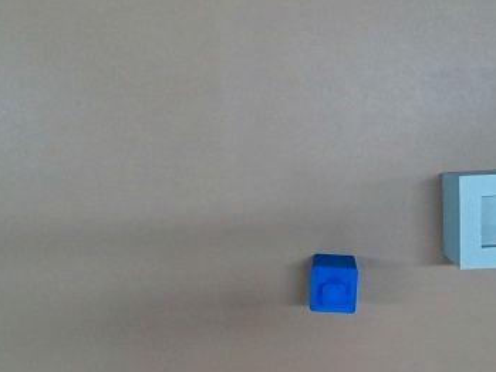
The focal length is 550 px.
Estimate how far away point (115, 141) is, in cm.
59.6
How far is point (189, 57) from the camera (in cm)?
58.2
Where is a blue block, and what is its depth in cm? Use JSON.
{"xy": [334, 273], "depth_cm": 54.0}
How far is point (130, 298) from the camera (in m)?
0.621
